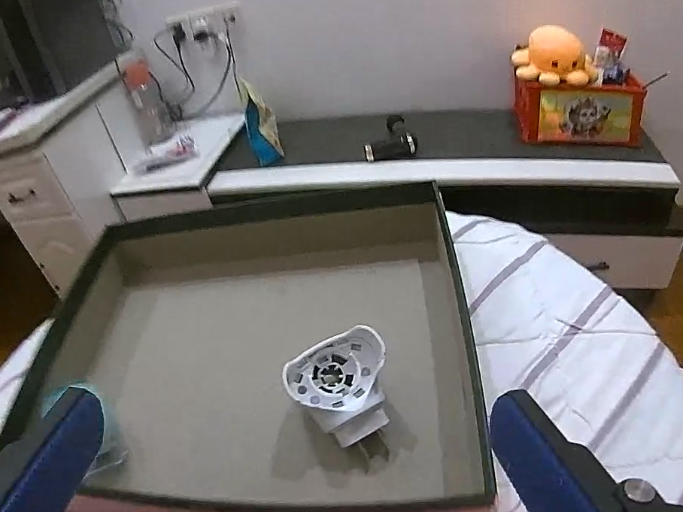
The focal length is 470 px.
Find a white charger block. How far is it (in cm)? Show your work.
Pixel: (329, 380)
Endpoints: (321, 341), (371, 433)
Size in pixels = √((371 - 321)² + (433 - 341)²) = 105 px
Actual size ≈ 5.6 cm
Depth = focal length × actual size / size in pixels = 470 × 5.6 / 105 = 25.1 cm
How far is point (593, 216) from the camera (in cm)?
91.3
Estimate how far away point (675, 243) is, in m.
0.852
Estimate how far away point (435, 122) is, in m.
1.169
